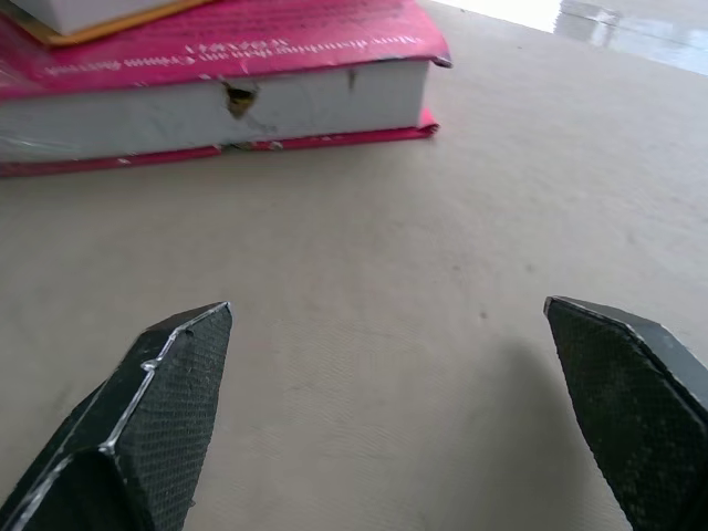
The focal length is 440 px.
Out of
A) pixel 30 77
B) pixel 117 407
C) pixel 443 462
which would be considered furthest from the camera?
pixel 30 77

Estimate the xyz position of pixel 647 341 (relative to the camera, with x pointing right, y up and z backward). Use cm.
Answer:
(4.7, -1.2, -6.8)

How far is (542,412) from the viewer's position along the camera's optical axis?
97 millimetres

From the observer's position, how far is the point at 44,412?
3.79 inches

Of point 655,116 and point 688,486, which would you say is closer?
point 688,486

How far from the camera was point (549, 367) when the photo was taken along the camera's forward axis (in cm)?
10.5

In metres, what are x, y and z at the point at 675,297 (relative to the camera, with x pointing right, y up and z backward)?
(0.091, -0.009, -0.121)

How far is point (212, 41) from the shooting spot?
16.3 cm

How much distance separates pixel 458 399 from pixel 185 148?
0.135 m

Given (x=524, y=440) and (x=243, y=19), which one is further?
(x=243, y=19)

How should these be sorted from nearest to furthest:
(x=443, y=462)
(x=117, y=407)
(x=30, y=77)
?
(x=117, y=407) < (x=443, y=462) < (x=30, y=77)

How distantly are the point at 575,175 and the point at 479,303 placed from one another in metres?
0.076

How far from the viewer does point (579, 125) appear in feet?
0.603

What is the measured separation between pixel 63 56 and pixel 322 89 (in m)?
0.093

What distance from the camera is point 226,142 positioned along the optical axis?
0.169m

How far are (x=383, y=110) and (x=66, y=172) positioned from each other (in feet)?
0.403

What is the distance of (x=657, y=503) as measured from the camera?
0.206 feet

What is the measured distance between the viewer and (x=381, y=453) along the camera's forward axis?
0.300 ft

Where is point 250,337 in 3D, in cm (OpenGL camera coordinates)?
(-2.5, -1.8, -11.0)

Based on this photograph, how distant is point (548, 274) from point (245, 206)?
0.324 feet

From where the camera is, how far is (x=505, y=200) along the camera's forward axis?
149 mm

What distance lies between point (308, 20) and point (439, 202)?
9.4 centimetres

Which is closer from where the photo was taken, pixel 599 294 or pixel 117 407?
pixel 117 407
